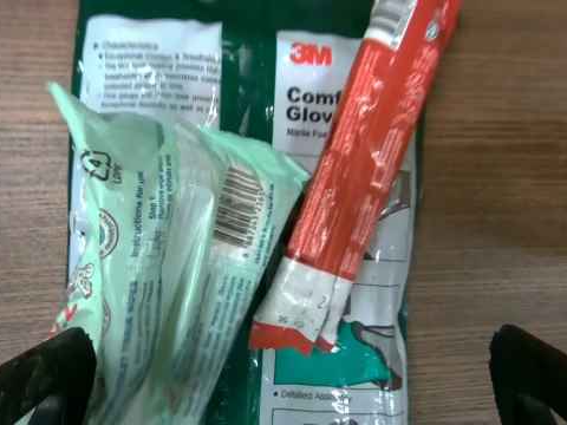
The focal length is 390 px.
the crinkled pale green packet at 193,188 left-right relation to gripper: left
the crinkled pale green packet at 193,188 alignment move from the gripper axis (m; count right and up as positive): [-0.028, 0.030]
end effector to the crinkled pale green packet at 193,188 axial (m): 0.031
